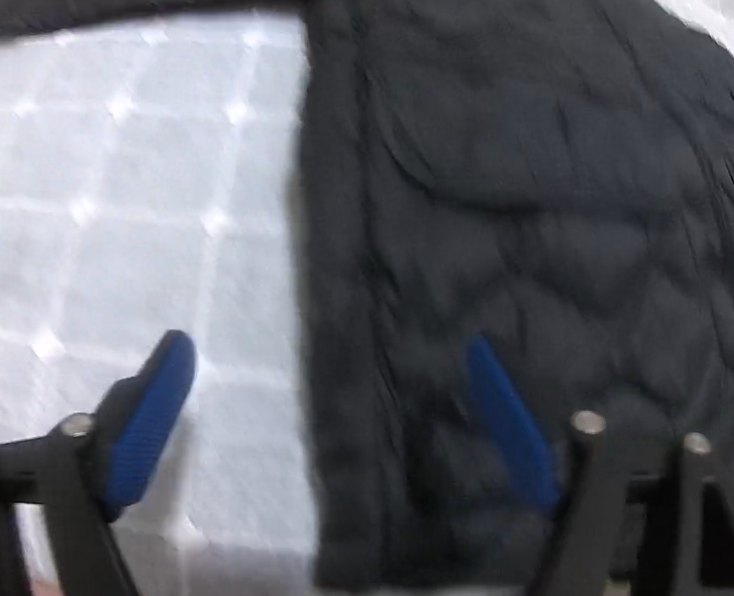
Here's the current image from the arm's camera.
**Question:** How far do you reckon the surface at column 695, row 314 is from the surface at column 19, row 425 in centimeters? Reply in plain English.
**Answer:** My estimate is 32.1 cm.

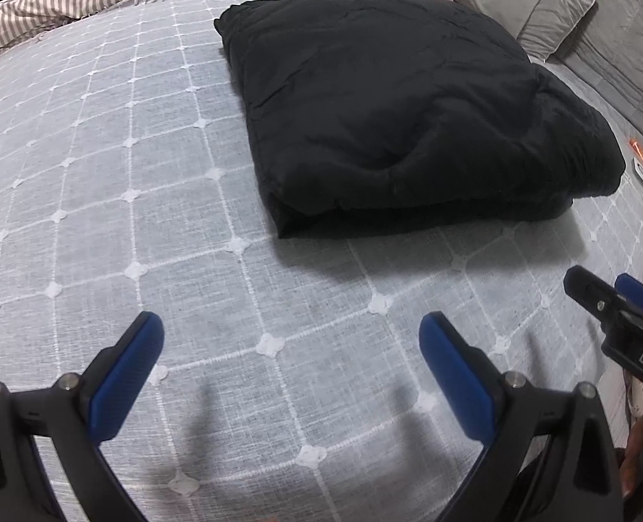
**Question:** How far do you reckon the surface at column 182, row 473 is from the surface at column 113, row 41 in centimeters? Reply in plain English.
**Answer:** My estimate is 64.6 cm.

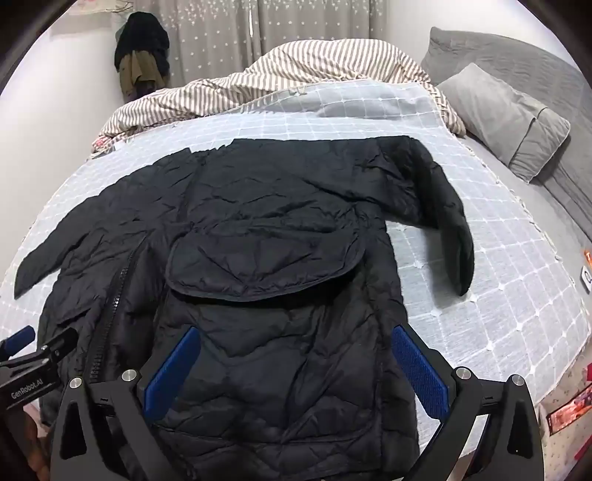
**Question:** How far do you reckon the surface at column 188, row 292 is from the surface at column 312, row 408 in centimeters? Reply in plain English.
**Answer:** My estimate is 14.0 cm.

